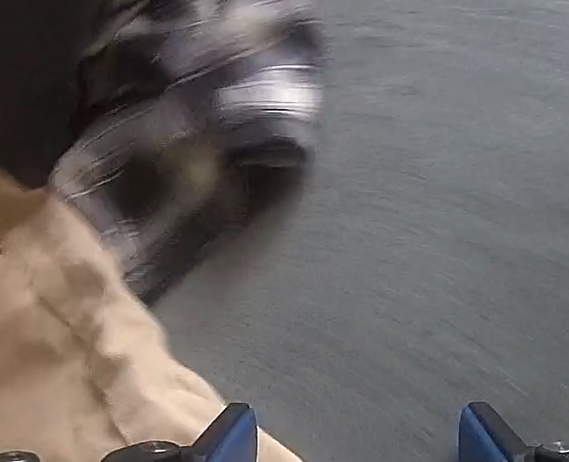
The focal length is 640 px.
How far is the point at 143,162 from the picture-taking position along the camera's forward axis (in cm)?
29.9

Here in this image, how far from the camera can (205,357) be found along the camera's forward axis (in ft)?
0.80

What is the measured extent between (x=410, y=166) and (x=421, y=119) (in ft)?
0.08

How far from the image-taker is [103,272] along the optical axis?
0.874 ft

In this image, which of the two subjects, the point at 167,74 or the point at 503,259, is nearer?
the point at 503,259

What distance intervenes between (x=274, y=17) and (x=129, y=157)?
9.5 centimetres

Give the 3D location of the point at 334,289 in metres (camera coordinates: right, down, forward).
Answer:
(0.018, 0.021, 0.232)

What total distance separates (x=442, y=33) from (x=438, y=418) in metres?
0.17

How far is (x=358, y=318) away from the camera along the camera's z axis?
0.726 feet

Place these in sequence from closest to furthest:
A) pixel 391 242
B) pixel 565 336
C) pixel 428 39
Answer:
pixel 565 336
pixel 391 242
pixel 428 39

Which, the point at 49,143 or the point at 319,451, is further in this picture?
the point at 49,143

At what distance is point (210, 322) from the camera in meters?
0.25

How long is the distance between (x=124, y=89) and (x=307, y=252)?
13.6 centimetres

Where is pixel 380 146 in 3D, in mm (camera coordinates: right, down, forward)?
(38, -34, 257)

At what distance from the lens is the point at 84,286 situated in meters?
0.27

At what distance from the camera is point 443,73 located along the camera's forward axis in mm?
262

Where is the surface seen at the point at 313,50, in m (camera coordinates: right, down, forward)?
(0.012, -0.083, 0.294)

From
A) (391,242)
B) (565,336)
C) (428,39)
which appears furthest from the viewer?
(428,39)

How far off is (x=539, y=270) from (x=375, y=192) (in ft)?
0.24

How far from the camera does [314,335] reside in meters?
0.23

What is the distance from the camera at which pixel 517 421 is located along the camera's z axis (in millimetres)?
177

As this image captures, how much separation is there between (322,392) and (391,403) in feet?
0.08

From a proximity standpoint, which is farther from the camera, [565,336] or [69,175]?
[69,175]
